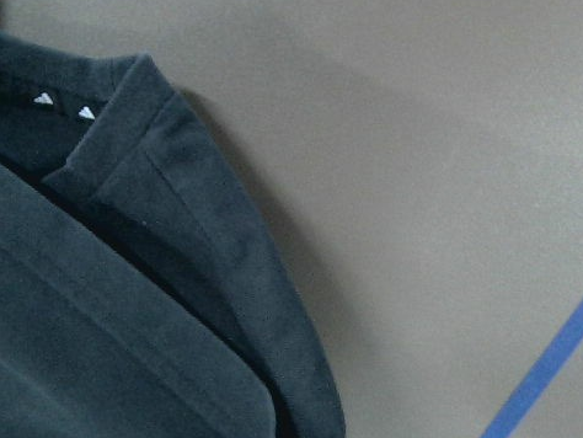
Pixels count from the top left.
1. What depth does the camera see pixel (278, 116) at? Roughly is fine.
21 cm
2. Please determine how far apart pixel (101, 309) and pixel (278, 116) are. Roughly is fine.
9 cm
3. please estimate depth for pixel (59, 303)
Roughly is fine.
18 cm
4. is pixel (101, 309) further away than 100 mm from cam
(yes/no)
yes
